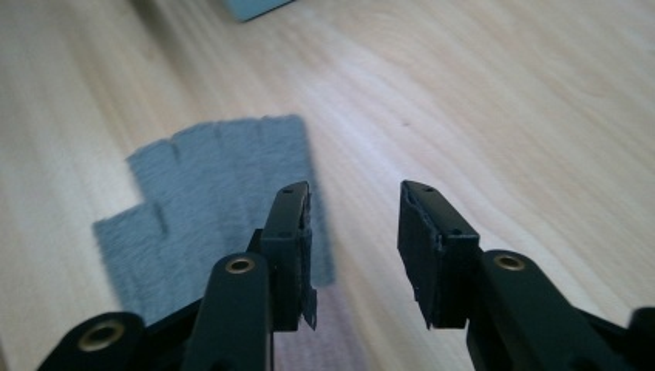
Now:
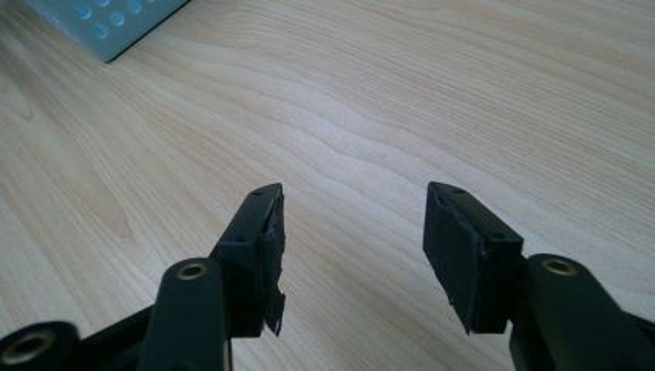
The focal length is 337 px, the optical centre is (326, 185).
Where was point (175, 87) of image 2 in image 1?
[315, 81]
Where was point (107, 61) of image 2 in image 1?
[242, 20]
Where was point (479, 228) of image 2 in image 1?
on the gripper
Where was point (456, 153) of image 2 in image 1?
[591, 263]
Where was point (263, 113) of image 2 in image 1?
[406, 148]
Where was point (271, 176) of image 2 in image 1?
hidden
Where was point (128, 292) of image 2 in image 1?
hidden
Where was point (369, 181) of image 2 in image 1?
hidden
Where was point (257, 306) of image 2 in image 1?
on the gripper
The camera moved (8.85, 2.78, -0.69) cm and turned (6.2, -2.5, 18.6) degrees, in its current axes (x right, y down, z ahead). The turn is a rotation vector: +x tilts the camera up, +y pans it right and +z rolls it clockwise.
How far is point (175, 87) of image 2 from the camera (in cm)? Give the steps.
In image 1: (315, 81)
Lens distortion: small
Without the rotation = (315, 81) rotated by (-6.2, 2.5, -18.6) degrees = (304, 126)
Disparity in x = 304 − 175 = 129 px
Pixels from centre = 304 − 326 = -22 px
Depth = (focal length × move right − pixels from centre × move ahead) ÷ disparity = (337 × 8.85 − (-22) × (-0.69)) ÷ 129 = (2982.45 − 15.18) ÷ 129 = 2967.27 ÷ 129 = 23.0 cm
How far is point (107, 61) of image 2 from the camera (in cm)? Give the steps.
In image 1: (242, 20)
Lens distortion: small
Without the rotation = (242, 20) rotated by (-6.2, 2.5, -18.6) degrees = (220, 95)
Disparity in x = 220 − 107 = 113 px
Pixels from centre = 220 − 326 = -106 px
Depth = (focal length × move right − pixels from centre × move ahead) ÷ disparity = (337 × 8.85 − (-106) × (-0.69)) ÷ 113 = (2982.45 − 73.14) ÷ 113 = 2909.31 ÷ 113 = 25.7 cm
